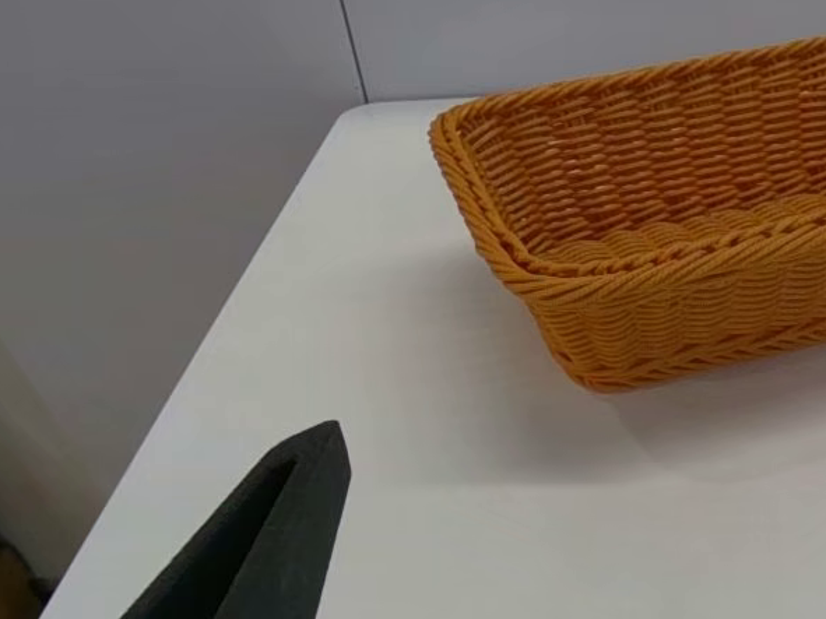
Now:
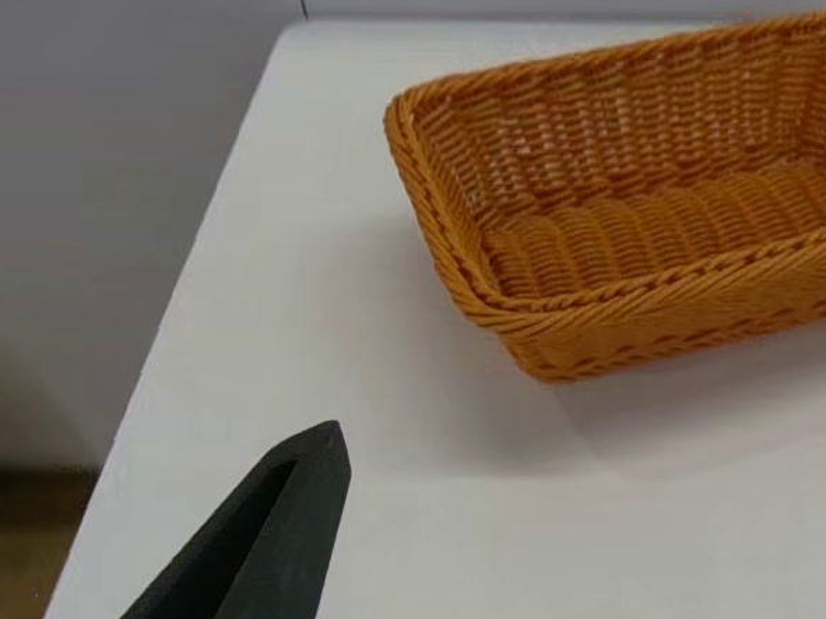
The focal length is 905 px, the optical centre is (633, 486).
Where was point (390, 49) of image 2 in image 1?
hidden
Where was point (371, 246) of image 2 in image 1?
[426, 277]
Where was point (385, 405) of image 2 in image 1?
[423, 419]
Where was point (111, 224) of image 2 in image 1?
[177, 324]
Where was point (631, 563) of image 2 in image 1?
[698, 570]
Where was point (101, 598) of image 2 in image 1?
[93, 614]
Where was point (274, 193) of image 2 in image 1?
[322, 239]
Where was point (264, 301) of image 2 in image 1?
[303, 329]
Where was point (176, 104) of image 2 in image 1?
[242, 197]
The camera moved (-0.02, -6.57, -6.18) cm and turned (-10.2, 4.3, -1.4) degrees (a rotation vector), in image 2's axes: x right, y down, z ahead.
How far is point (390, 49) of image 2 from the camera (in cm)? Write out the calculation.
Same point in image 1: hidden, so can't triangulate
Estimated depth ≈ 64.6 cm
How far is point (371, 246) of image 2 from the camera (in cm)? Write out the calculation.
Same point in image 1: (426, 277)
Lens distortion: small
Without the rotation = (426, 277) rotated by (10.2, -4.3, 1.4) degrees = (346, 85)
Shift in y = 85 - 246 = -161 px
Pixels from centre = 85 - 486 = -401 px
Depth = (focal length × move down - pixels from centre × move ahead) / shift = (905 × (-6.57) - (-401) × (-6.18)) / (-161) = (-5945.85 - 2478.18) / (-161) = -8424.03 / (-161) = 52.3 cm
